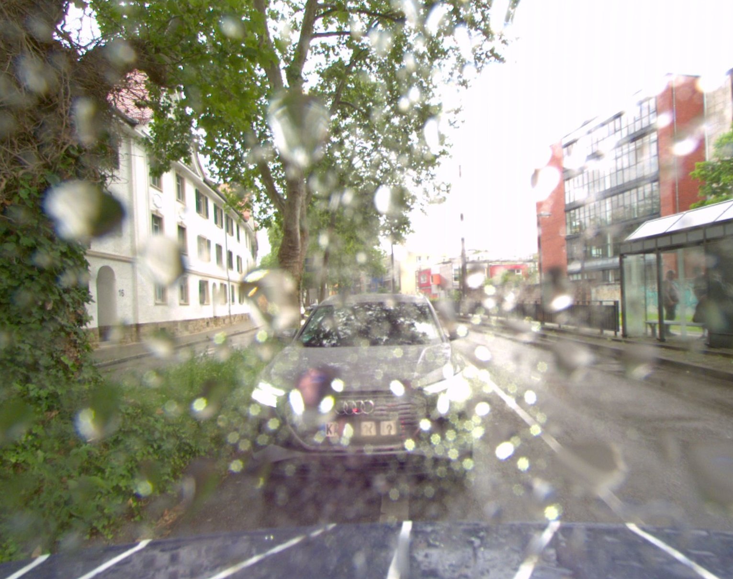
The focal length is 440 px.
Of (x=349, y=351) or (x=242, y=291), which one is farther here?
(x=242, y=291)

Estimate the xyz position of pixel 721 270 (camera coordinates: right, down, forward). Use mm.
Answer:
(7087, -382, 8033)

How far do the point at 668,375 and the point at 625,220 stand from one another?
109 feet

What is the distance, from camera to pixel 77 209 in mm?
3908

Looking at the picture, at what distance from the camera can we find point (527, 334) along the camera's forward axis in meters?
16.5

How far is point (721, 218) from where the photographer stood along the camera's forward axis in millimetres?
8503

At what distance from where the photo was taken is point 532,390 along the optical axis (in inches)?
289

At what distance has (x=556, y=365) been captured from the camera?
977cm

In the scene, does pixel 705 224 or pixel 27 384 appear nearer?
pixel 27 384

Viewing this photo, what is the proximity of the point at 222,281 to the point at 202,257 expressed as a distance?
17.2 ft

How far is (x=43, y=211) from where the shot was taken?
3.42 metres

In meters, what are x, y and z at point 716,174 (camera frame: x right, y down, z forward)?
(22.19, -7.26, 25.76)

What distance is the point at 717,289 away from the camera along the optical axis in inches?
319

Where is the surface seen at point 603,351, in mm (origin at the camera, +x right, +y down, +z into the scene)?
(6254, 1626, 10822)

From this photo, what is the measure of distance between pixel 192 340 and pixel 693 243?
20972 millimetres

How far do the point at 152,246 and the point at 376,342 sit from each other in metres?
19.6

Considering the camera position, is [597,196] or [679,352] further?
[597,196]

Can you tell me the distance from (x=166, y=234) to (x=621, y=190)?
35.3 metres

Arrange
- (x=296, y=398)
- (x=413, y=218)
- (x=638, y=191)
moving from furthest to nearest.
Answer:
(x=638, y=191) → (x=413, y=218) → (x=296, y=398)

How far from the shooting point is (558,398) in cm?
659

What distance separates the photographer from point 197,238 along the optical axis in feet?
97.1

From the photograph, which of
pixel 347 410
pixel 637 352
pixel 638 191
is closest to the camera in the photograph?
pixel 347 410

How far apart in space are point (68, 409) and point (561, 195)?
160ft
